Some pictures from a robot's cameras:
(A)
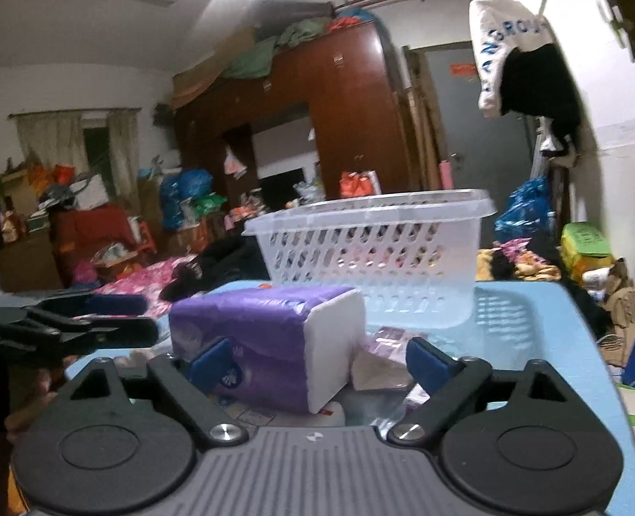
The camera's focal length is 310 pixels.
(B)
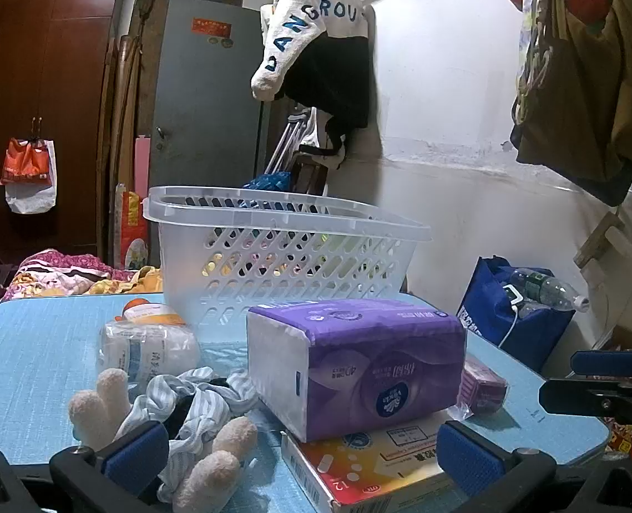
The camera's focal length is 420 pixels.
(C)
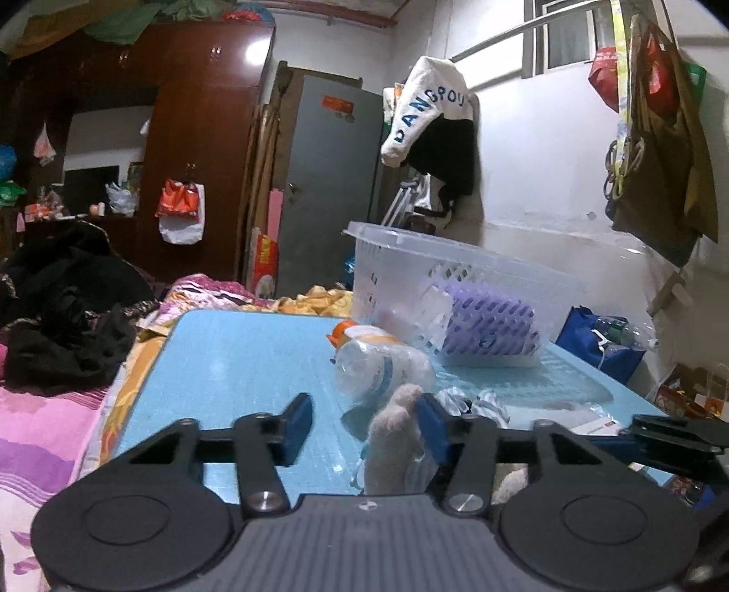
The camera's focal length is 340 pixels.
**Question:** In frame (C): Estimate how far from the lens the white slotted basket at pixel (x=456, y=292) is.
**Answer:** 32.2 cm

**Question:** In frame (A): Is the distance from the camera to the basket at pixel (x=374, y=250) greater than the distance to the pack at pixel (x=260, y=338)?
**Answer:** Yes

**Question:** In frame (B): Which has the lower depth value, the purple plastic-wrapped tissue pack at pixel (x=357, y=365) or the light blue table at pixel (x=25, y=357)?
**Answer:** The purple plastic-wrapped tissue pack

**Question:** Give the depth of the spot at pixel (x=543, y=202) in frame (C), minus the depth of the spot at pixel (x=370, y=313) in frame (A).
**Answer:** 71.4 cm

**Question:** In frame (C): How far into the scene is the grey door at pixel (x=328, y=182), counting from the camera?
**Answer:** 258.1 cm

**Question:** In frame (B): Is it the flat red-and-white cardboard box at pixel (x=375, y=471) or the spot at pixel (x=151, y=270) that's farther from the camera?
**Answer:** The spot at pixel (x=151, y=270)

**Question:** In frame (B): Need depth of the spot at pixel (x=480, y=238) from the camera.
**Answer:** 103.5 cm

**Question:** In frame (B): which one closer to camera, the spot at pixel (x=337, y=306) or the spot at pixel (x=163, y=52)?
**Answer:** The spot at pixel (x=337, y=306)

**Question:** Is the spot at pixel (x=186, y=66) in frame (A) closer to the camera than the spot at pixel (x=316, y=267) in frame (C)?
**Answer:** No

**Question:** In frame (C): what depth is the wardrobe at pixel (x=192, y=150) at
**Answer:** 191.3 cm

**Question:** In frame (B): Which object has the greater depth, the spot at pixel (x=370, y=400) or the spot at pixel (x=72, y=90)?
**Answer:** The spot at pixel (x=72, y=90)

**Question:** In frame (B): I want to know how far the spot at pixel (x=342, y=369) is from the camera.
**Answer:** 21.8 cm

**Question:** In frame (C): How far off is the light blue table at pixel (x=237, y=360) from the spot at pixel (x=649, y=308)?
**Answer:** 89.6 cm

